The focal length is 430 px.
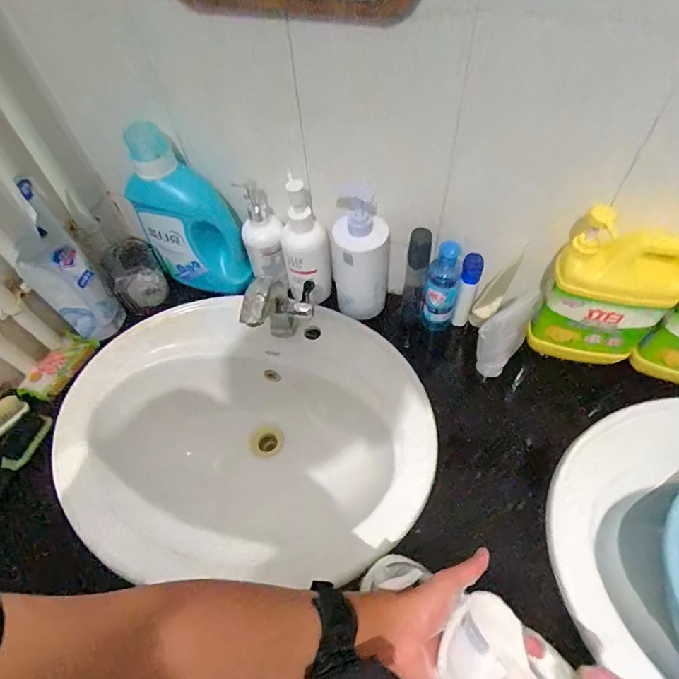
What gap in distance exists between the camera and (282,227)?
66.1cm

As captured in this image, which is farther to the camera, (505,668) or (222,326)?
(222,326)

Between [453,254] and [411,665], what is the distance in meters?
0.494

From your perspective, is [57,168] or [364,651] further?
[57,168]

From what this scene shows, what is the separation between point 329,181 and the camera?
2.008ft

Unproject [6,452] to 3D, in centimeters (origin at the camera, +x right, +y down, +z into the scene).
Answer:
(-46.9, 15.9, 60.9)

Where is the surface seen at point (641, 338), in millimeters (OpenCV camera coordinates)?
(413, -1, 572)

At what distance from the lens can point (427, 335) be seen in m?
0.742

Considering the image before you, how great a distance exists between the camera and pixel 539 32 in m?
0.418

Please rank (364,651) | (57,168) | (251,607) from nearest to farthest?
(251,607), (364,651), (57,168)

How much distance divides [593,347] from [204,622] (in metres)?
0.583

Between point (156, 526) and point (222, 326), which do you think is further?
point (222, 326)

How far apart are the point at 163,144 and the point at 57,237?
0.686ft

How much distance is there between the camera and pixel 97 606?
0.908 feet

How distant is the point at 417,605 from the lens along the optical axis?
0.388 metres

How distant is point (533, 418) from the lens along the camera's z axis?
737mm

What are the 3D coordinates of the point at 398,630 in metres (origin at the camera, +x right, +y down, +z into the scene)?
(0.054, 0.261, 0.378)

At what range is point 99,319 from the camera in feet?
2.321

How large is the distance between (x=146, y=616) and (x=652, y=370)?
67.9 cm

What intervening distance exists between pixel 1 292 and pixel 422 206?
24.55 inches

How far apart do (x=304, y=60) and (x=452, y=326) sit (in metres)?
0.439

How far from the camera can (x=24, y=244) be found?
0.599 meters

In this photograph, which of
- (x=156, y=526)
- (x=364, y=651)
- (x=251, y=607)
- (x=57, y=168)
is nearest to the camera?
(x=251, y=607)
